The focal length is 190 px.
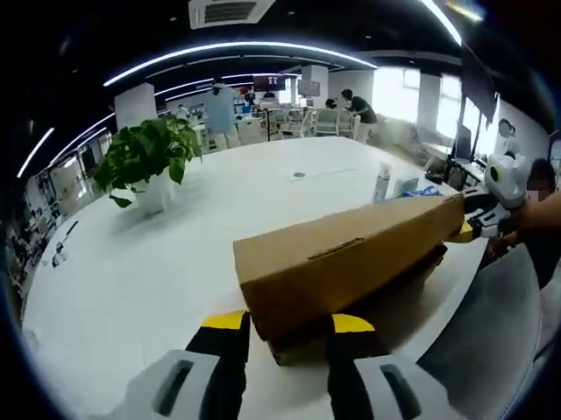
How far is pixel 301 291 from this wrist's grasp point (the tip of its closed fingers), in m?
0.03

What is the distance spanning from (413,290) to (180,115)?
5857mm

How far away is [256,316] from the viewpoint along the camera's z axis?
3.66 inches

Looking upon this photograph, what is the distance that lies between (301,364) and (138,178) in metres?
0.54

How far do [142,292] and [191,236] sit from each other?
0.17 metres

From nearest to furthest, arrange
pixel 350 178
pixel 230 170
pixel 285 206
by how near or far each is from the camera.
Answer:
pixel 285 206 → pixel 350 178 → pixel 230 170

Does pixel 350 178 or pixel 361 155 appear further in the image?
pixel 361 155

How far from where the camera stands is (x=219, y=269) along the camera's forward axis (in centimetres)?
31.4

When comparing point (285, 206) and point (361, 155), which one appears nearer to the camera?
point (285, 206)

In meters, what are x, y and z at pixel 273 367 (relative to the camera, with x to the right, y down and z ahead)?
(-0.020, 0.178, 0.187)

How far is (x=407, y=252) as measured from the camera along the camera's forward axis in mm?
133

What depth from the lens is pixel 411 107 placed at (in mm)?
3073

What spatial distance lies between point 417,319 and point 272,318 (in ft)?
0.87

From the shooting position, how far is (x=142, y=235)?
39.0 cm

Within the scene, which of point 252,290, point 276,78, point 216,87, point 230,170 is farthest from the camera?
point 276,78

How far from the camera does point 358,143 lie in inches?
41.66

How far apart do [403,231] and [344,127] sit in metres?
3.69

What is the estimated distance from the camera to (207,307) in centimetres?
25.3

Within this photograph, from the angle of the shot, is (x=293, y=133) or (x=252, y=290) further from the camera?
(x=293, y=133)

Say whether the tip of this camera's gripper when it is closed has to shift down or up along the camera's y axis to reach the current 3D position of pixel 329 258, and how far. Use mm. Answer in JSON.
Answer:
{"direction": "up", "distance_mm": 33}

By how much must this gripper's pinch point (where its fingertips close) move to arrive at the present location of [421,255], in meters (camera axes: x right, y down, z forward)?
(0.127, -0.024, 0.017)

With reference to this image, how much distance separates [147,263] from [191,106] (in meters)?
6.59

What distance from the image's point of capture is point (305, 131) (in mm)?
2603

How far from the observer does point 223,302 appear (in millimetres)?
262

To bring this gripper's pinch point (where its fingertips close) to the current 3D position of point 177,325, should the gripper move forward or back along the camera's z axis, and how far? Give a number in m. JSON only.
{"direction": "forward", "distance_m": 0.097}

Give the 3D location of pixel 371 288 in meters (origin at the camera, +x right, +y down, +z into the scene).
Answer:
(0.060, 0.044, 0.121)

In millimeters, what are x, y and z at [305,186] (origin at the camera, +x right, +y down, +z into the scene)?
(49, -126, 557)
